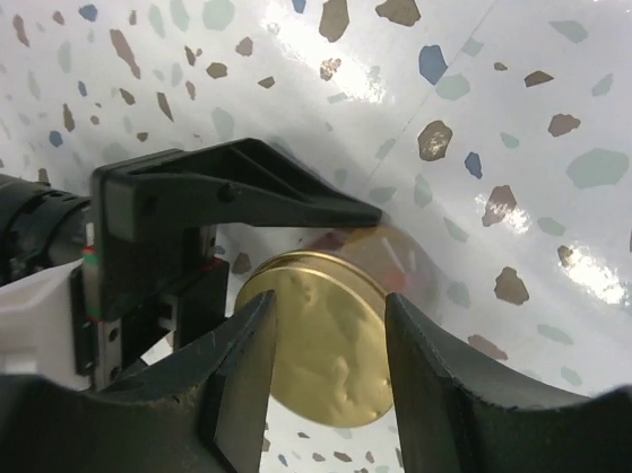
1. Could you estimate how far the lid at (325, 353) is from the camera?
Roughly 186 millimetres.
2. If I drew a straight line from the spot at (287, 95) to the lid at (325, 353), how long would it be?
Close to 129 millimetres.
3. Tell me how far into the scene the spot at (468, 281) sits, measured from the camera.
Estimated at 215 millimetres.
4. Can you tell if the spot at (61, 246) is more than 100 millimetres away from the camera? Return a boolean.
True
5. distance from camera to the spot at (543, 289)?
The camera is 198 millimetres from the spot at (543, 289).
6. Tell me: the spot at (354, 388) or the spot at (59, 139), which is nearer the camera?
The spot at (354, 388) sits closer.
